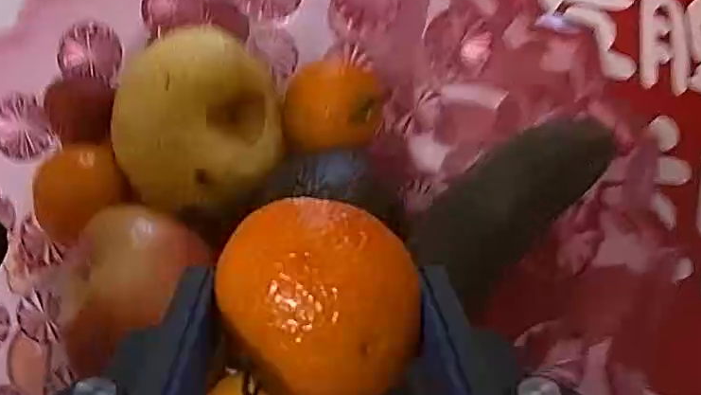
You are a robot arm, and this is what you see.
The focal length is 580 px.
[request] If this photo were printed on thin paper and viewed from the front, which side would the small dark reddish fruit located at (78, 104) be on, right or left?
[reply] left
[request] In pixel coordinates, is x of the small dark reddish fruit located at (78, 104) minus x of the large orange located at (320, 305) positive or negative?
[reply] negative
